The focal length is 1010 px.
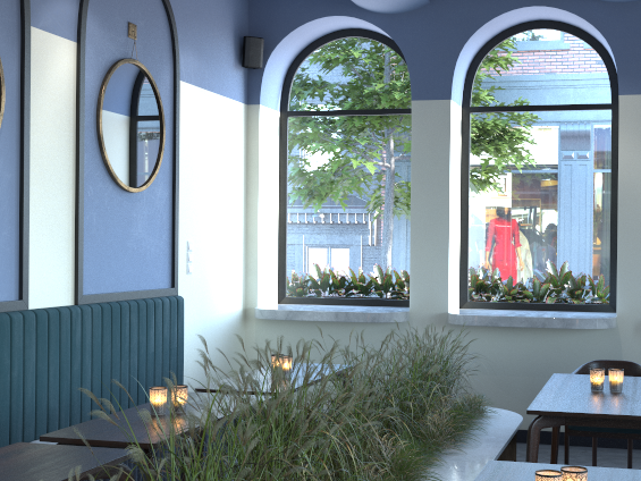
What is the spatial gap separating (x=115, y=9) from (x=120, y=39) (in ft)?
0.60

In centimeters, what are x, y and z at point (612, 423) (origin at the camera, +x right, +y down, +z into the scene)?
(138, 87, 466)

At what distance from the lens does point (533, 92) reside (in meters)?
8.20

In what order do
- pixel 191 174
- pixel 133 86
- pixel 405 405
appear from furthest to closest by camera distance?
pixel 191 174, pixel 133 86, pixel 405 405

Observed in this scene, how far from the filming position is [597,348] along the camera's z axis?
7.54 meters

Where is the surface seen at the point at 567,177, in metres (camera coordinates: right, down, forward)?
(2.02, -0.51, 8.11)

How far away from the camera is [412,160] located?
315 inches

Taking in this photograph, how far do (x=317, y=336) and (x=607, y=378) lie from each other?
300 cm

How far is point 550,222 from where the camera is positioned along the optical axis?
8.15 metres

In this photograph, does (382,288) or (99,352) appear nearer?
(99,352)

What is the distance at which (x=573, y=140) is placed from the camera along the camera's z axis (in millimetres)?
8099

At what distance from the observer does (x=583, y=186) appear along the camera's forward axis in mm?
8068

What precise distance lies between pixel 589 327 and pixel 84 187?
3709mm

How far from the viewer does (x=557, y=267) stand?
8128 millimetres

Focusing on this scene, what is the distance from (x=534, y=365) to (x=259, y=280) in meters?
2.38

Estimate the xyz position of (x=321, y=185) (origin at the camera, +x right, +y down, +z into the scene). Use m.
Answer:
(0.01, -0.48, 8.77)

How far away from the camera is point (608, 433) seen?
5.97 metres

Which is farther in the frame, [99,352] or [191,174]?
[191,174]

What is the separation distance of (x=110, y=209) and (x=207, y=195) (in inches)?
56.2

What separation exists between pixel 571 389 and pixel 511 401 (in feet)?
8.15

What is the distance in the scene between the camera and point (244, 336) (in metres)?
8.43

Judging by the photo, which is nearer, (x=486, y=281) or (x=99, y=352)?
(x=99, y=352)

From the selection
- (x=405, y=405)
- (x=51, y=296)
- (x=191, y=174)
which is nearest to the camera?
(x=405, y=405)
